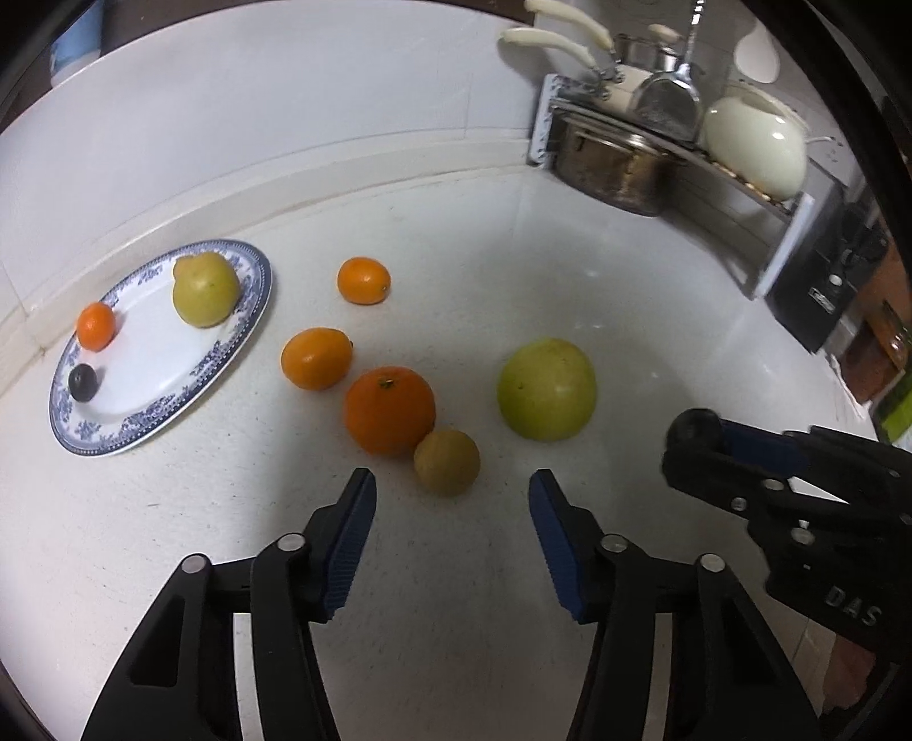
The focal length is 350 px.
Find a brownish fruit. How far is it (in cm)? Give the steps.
Position in the image: (446, 462)
Endpoints: (424, 487), (470, 438)
Apparent span = √((470 − 424)² + (487 − 438)²) = 67 px
Real span ≈ 2.8 cm
Distance = focal length × real span ÷ apparent span = 350 × 2.8 ÷ 67 = 14.6 cm
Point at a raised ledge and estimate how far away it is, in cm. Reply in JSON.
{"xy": [341, 170], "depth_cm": 31.8}
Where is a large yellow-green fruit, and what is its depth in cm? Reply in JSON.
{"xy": [546, 395], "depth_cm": 14.4}
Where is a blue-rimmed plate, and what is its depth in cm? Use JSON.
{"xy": [250, 318], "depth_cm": 18.6}
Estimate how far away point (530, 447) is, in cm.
16.8
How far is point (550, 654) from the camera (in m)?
0.107
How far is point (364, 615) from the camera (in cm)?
11.3
